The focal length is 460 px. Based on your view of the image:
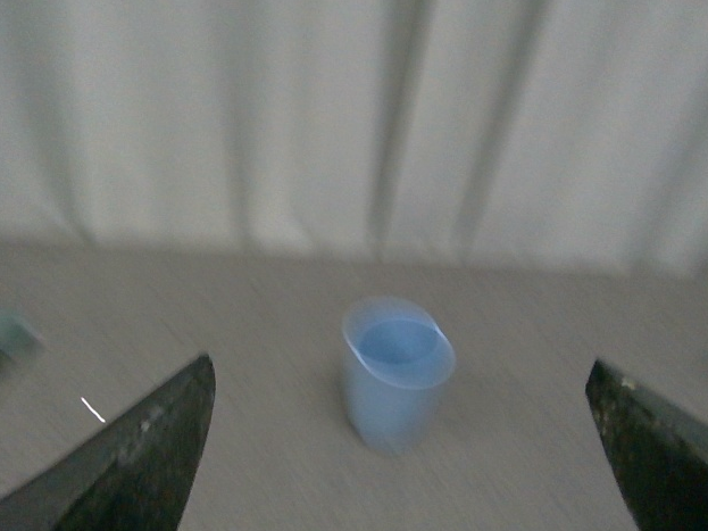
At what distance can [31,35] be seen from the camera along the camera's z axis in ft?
1.687

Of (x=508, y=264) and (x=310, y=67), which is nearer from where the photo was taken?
(x=310, y=67)

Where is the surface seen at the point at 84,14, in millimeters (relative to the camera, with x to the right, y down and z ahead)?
(-299, -279, 507)

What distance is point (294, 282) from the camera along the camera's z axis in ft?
1.938

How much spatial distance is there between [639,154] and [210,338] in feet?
1.864

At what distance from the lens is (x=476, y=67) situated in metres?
0.515

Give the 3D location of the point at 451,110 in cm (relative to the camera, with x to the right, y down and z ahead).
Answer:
(11.6, -18.4, 54.2)

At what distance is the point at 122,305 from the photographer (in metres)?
0.536

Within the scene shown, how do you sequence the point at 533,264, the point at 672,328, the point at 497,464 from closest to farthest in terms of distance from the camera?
the point at 497,464 < the point at 672,328 < the point at 533,264

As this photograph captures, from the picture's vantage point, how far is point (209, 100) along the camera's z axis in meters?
0.546

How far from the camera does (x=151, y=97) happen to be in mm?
544

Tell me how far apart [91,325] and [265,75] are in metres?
0.347

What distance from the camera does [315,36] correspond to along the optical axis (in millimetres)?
513

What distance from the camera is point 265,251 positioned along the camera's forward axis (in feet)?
2.135

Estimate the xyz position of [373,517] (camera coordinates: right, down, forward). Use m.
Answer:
(0.015, 0.195, 0.345)

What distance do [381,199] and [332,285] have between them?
13.4 cm

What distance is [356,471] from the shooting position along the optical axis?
0.376 metres

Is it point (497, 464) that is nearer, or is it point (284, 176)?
point (497, 464)

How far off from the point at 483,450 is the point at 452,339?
145 mm

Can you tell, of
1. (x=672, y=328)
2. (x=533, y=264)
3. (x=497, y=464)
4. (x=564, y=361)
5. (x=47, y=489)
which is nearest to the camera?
(x=47, y=489)

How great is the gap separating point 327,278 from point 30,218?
1.412ft

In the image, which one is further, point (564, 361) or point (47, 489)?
point (564, 361)

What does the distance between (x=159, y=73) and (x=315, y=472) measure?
469 mm
